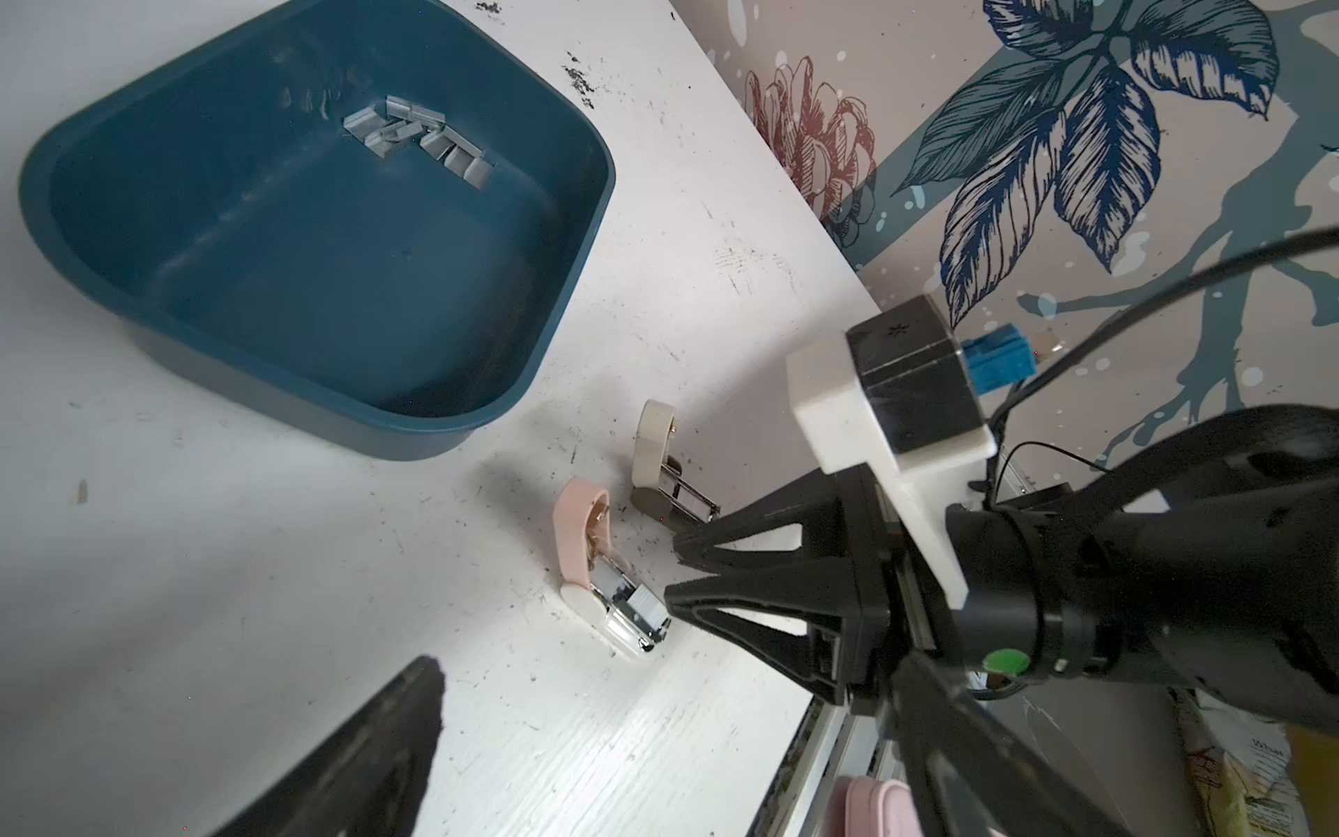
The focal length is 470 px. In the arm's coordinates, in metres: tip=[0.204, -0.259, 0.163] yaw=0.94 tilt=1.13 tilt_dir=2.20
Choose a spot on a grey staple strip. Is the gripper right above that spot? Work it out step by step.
Grey staple strip: at (641, 605)
Spot straight below the gripper: (469, 710)
Offset right in the image ≈ 0.072 m
Offset up in the image ≈ 0.042 m
Image right, in the arm's axes = (cos(yaw), sin(yaw)) = (cos(0.94), sin(0.94)) = (0.590, 0.808)
Image up, in the arm's axes = (-sin(yaw), cos(yaw)) = (-0.808, 0.590)
Move = offset right * image right + offset up * image up = 0.072 * (0.590, 0.808) + 0.042 * (-0.808, 0.590) = (0.009, 0.083) m
Target = tip + move = (0.204, -0.259) + (0.009, 0.083) = (0.213, -0.176) m
Distance to move = sqrt(0.009^2 + 0.083^2) = 0.083 m
Lined up (within 0.02 m)? 0.083 >= 0.02, so no
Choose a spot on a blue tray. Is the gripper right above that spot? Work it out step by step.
Blue tray: at (325, 392)
Spot straight below the gripper: (469, 710)
Offset right in the image ≈ -0.081 m
Offset up in the image ≈ 0.084 m
Image right, in the arm's axes = (cos(yaw), sin(yaw)) = (cos(0.94), sin(0.94)) = (0.590, 0.808)
Image up, in the arm's axes = (-sin(yaw), cos(yaw)) = (-0.808, 0.590)
Move = offset right * image right + offset up * image up = -0.081 * (0.590, 0.808) + 0.084 * (-0.808, 0.590) = (-0.116, -0.016) m
Target = tip + move = (0.204, -0.259) + (-0.116, -0.016) = (0.088, -0.275) m
Distance to move = sqrt((-0.116)^2 + (-0.016)^2) = 0.117 m
Lined up (within 0.02 m)? 0.117 >= 0.02, so no
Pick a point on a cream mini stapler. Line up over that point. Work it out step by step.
Cream mini stapler: at (651, 443)
Spot straight below the gripper: (469, 710)
Offset right in the image ≈ 0.052 m
Offset up in the image ≈ 0.106 m
Image right, in the arm's axes = (cos(yaw), sin(yaw)) = (cos(0.94), sin(0.94)) = (0.590, 0.808)
Image up, in the arm's axes = (-sin(yaw), cos(yaw)) = (-0.808, 0.590)
Move = offset right * image right + offset up * image up = 0.052 * (0.590, 0.808) + 0.106 * (-0.808, 0.590) = (-0.055, 0.105) m
Target = tip + move = (0.204, -0.259) + (-0.055, 0.105) = (0.149, -0.154) m
Distance to move = sqrt((-0.055)^2 + 0.105^2) = 0.119 m
Lined up to begin with (within 0.02 m)? 0.119 >= 0.02, so no
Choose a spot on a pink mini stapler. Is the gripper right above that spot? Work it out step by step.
Pink mini stapler: at (579, 536)
Spot straight below the gripper: (469, 710)
Offset right in the image ≈ 0.016 m
Offset up in the image ≈ 0.054 m
Image right, in the arm's axes = (cos(yaw), sin(yaw)) = (cos(0.94), sin(0.94)) = (0.590, 0.808)
Image up, in the arm's axes = (-sin(yaw), cos(yaw)) = (-0.808, 0.590)
Move = offset right * image right + offset up * image up = 0.016 * (0.590, 0.808) + 0.054 * (-0.808, 0.590) = (-0.034, 0.045) m
Target = tip + move = (0.204, -0.259) + (-0.034, 0.045) = (0.170, -0.214) m
Distance to move = sqrt((-0.034)^2 + 0.045^2) = 0.056 m
Lined up (within 0.02 m)? 0.056 >= 0.02, so no
